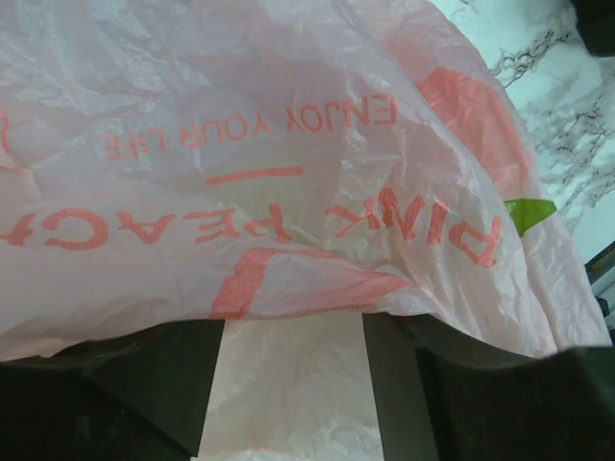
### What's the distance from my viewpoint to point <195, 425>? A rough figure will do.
Depth: 0.11 meters.

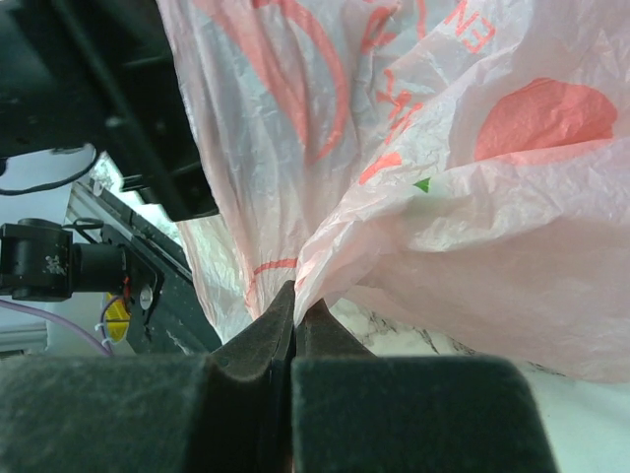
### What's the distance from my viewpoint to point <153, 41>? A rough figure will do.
Depth: 0.12 meters.

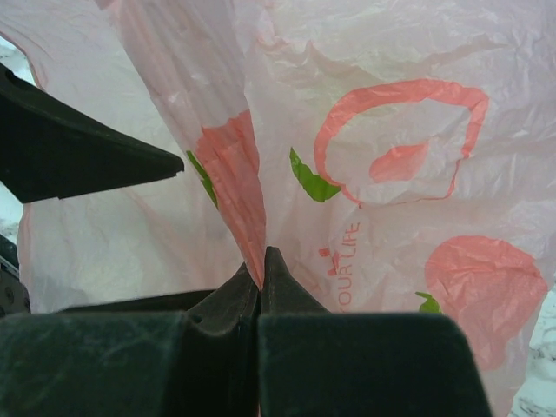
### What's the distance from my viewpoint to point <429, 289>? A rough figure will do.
Depth: 0.21 meters.

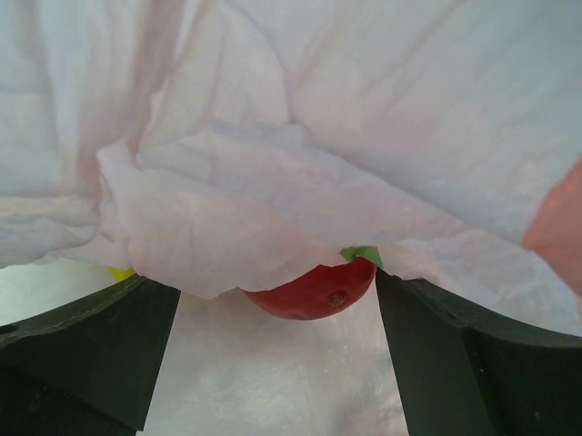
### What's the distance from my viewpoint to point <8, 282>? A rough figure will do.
Depth: 0.16 meters.

